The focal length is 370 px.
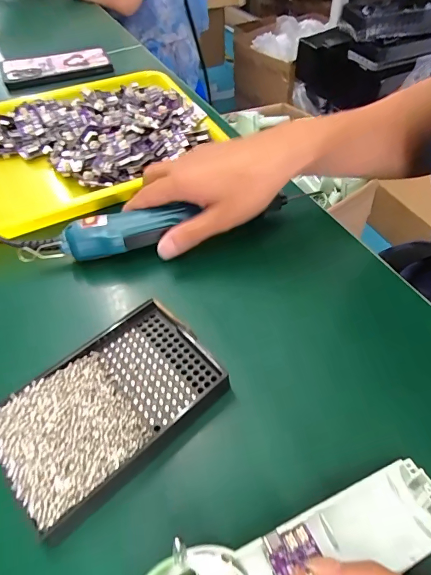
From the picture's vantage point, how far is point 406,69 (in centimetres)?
106.9

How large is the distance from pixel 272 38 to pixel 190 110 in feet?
4.07

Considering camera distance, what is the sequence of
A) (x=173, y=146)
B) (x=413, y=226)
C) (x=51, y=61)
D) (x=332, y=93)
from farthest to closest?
(x=413, y=226), (x=332, y=93), (x=51, y=61), (x=173, y=146)

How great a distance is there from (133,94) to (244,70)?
123.2 centimetres

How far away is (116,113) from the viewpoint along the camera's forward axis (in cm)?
42.4

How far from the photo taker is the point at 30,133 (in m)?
0.44

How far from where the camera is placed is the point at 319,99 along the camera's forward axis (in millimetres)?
1320

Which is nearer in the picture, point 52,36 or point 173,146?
point 173,146

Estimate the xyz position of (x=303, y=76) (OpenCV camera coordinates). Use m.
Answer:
(0.328, -0.778, 1.331)

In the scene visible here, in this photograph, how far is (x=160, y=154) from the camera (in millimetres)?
420

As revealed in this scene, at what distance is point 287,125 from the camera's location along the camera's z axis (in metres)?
0.31

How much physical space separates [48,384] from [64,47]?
0.92 m

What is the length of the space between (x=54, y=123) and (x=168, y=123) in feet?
0.43

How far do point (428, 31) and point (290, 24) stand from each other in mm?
635

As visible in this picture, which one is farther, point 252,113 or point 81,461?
point 252,113

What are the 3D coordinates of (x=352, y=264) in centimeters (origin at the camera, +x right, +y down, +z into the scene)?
(13.4, -2.3, 35.0)

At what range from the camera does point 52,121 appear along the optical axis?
1.446 ft

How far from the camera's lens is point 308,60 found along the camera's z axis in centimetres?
129.4

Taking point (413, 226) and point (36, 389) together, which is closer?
point (36, 389)

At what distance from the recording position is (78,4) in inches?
31.08

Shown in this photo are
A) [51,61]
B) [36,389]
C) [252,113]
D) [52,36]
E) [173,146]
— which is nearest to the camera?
[36,389]

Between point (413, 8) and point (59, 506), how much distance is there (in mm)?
1453

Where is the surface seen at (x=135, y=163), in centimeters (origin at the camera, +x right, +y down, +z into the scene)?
(-8.2, -13.0, 38.8)
